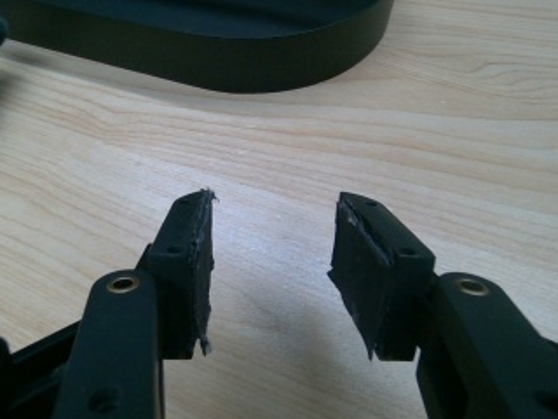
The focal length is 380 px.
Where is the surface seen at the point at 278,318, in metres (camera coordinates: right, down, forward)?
(-0.001, 0.036, 0.126)

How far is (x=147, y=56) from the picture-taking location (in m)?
0.180

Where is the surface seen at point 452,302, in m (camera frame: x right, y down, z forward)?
(0.029, 0.016, 0.067)

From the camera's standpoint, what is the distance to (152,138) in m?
0.167

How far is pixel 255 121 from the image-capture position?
174mm

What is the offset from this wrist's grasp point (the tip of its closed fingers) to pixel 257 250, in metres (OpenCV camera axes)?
(-0.006, 0.009, 0.026)

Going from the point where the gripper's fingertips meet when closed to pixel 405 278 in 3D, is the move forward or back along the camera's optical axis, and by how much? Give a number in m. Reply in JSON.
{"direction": "back", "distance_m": 0.039}

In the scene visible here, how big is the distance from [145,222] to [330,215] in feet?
0.235

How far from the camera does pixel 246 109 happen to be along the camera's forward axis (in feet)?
0.585

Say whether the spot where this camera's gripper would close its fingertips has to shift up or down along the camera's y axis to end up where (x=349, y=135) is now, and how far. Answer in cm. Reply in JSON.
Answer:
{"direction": "up", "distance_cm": 3.9}

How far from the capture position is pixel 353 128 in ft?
0.565

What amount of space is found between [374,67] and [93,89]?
143 millimetres

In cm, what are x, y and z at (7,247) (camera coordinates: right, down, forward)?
(-10.5, 1.4, 13.7)

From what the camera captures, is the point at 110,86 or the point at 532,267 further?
the point at 110,86

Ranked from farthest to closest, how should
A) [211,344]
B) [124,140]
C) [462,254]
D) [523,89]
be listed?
[523,89] > [124,140] > [462,254] > [211,344]

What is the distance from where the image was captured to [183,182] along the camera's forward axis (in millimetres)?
155

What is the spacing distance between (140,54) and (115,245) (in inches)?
3.91

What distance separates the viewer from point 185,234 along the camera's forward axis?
0.077 meters

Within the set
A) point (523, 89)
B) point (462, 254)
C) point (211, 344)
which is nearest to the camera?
point (211, 344)

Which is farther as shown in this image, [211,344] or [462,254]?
[462,254]

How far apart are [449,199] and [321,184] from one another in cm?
4.9

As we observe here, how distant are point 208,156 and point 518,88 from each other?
5.85 inches

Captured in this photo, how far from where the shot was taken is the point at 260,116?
6.91 inches

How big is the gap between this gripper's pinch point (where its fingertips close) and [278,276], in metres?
0.027

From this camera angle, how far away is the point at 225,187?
6.07 inches
